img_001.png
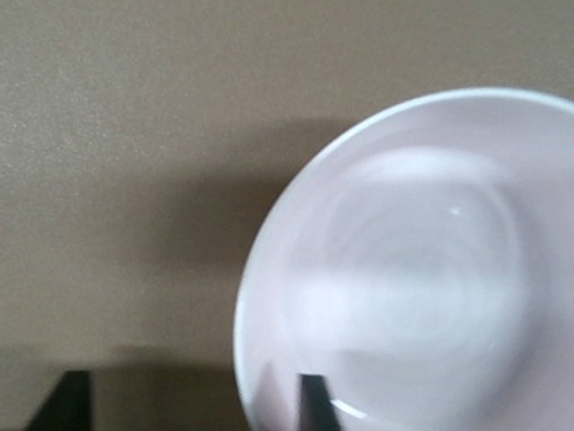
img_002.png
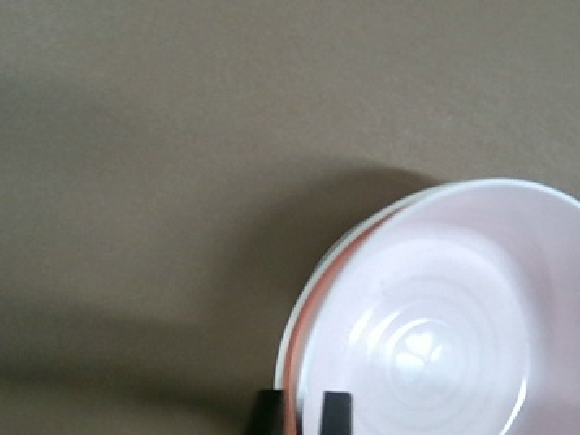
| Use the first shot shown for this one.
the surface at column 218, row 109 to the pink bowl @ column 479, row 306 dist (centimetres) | 10.2 |
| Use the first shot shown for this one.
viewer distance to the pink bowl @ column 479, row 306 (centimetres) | 18.8 |
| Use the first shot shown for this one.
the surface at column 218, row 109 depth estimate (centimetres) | 17.7 |
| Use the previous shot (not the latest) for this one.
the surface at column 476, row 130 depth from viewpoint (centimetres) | 16.7 |
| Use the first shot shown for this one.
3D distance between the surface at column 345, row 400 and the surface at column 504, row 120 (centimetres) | 9.5 |
